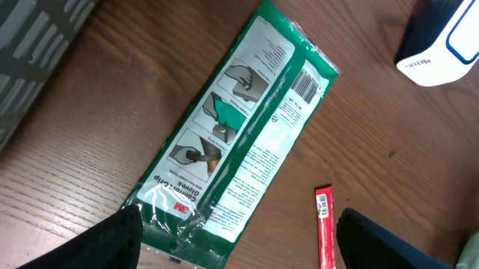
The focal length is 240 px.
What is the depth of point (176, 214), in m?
0.26
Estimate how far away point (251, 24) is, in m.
0.27
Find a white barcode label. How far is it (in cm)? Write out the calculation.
Position in the image: (323, 211)
Edge pixels: (321, 194), (323, 217)
Size in pixels = √((323 - 321)² + (217 - 194)²) = 23 px
Actual size ≈ 3.4 cm
Depth = focal length × actual size / size in pixels = 240 × 3.4 / 23 = 35.5 cm
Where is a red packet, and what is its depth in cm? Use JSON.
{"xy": [323, 193], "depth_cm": 34.3}
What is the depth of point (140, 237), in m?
0.10
